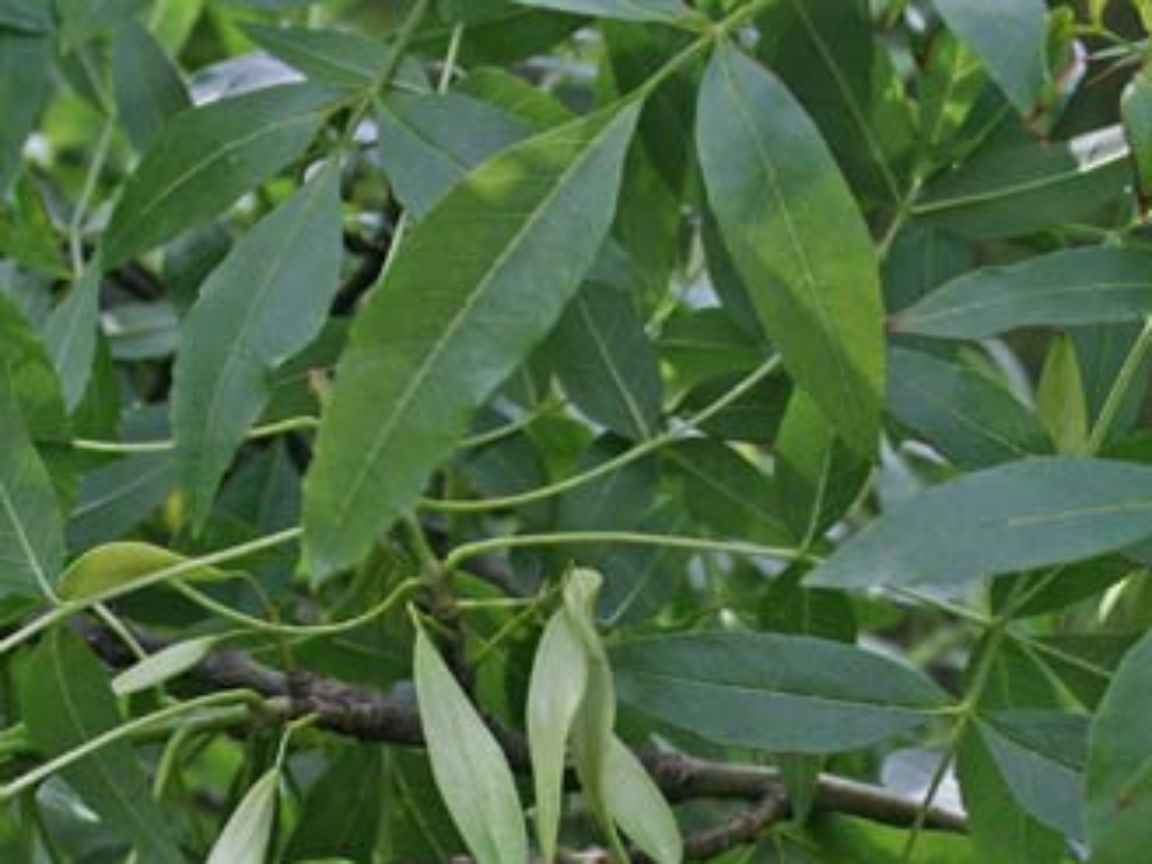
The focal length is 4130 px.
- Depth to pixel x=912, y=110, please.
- about 609 mm
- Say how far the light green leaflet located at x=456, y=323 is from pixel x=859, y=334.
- about 52 mm
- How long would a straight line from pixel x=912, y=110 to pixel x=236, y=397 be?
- about 120 mm
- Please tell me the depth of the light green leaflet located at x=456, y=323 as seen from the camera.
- about 505 mm
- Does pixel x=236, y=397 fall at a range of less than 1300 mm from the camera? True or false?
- true
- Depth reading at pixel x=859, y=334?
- about 519 mm
